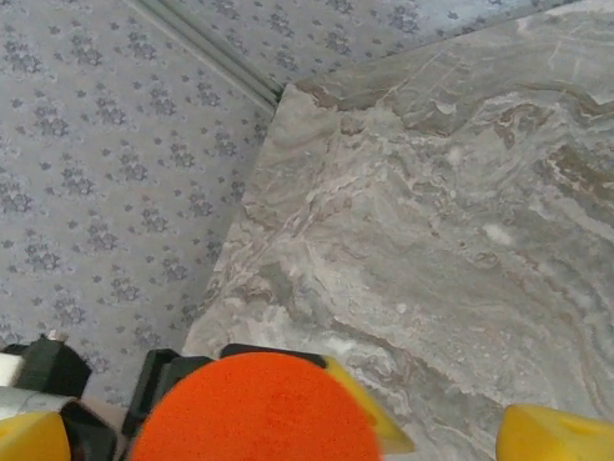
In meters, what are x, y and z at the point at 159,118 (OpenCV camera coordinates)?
(-0.233, -0.176, 0.758)

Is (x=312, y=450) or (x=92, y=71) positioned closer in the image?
(x=312, y=450)

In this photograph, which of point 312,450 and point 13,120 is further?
point 13,120

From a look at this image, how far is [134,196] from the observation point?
73.3 cm

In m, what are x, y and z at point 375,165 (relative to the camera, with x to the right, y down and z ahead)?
(0.082, -0.079, 0.606)

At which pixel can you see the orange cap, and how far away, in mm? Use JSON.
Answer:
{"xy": [255, 455], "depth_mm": 91}

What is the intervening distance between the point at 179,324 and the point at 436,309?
1.545 ft

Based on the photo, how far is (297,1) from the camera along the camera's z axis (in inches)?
26.11

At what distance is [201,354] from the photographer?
0.686 metres

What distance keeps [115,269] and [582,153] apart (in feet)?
1.996

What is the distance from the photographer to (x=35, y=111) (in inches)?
25.11

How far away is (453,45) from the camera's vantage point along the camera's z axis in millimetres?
601

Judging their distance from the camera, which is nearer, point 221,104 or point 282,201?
point 282,201

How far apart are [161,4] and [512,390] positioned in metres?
0.698

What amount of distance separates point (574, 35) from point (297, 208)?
1.199 feet

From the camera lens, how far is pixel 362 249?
56.3 centimetres

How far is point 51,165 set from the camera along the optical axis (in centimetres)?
65.3

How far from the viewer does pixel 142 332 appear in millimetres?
747
